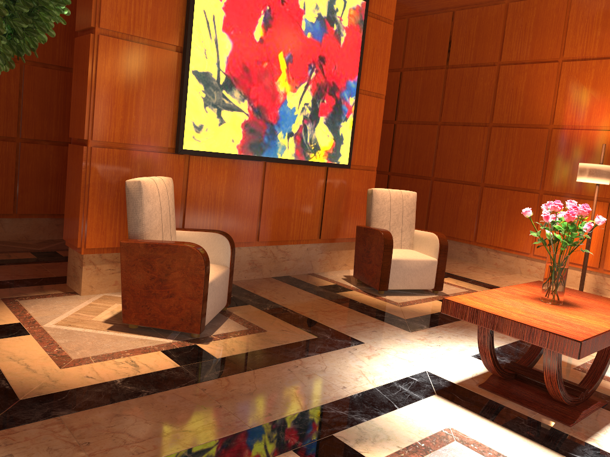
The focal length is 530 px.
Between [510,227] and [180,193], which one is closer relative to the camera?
[180,193]

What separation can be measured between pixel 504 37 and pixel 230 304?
5.15 m

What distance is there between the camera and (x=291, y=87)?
488cm

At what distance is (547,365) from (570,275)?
416 cm

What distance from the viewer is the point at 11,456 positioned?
6.46 ft

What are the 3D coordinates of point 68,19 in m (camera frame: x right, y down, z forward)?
(-2.52, -2.00, 5.62)

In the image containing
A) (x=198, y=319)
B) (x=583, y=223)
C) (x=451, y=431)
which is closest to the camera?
(x=451, y=431)

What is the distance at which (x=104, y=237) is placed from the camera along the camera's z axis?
157 inches

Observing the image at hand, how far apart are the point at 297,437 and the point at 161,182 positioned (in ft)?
6.71

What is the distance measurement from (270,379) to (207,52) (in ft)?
8.74

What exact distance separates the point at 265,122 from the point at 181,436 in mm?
3063

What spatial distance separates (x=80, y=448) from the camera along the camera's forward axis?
2.06 m

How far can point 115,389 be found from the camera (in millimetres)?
2569

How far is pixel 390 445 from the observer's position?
2315 millimetres

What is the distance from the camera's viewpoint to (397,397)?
2801 millimetres

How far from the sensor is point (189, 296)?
3.28 m

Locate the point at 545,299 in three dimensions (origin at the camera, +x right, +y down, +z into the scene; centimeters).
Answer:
(136, 52, 299)

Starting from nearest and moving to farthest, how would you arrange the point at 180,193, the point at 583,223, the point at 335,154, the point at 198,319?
the point at 583,223, the point at 198,319, the point at 180,193, the point at 335,154

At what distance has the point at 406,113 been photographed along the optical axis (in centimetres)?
804

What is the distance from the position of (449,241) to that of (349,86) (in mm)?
3182

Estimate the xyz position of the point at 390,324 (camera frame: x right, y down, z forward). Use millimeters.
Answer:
(660, 901, 4073)

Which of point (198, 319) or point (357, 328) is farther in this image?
point (357, 328)

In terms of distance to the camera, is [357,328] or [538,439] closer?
[538,439]
